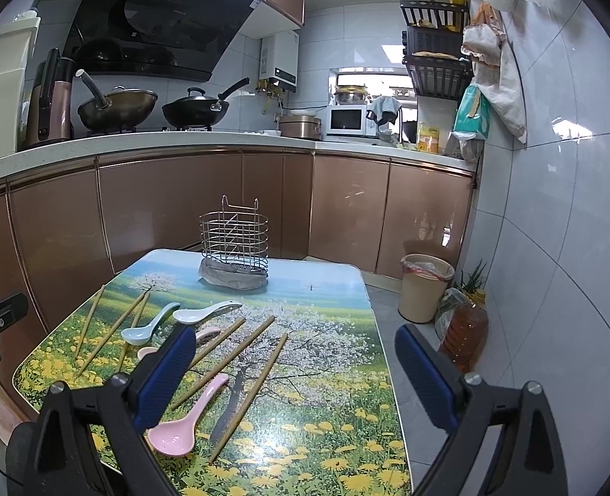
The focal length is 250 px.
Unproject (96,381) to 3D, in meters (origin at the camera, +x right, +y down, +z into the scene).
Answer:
(-0.287, 0.185, 0.223)

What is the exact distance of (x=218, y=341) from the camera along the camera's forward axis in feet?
1.159

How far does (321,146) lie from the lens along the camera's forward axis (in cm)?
136.7

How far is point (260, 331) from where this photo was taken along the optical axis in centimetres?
38.8

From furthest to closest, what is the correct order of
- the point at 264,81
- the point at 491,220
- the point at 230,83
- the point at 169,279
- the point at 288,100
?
the point at 288,100, the point at 264,81, the point at 230,83, the point at 491,220, the point at 169,279

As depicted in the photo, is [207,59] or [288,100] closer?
[207,59]

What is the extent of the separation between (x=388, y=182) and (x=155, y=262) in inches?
44.44

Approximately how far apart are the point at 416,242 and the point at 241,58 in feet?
5.386

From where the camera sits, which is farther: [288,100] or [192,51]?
[288,100]

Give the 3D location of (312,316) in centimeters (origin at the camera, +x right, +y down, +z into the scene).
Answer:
(1.4, 12.2, 43.8)

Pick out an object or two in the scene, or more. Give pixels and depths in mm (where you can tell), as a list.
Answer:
- tabletop (333, 292): 521 mm
- wire utensil holder (234, 239)

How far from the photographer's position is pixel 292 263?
649 mm

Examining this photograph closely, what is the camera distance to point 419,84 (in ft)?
3.988

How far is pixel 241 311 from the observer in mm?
439

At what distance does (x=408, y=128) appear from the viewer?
5.373 ft

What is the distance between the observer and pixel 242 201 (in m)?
1.008

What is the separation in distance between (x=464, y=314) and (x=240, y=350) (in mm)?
816

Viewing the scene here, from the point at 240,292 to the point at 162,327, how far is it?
178 millimetres
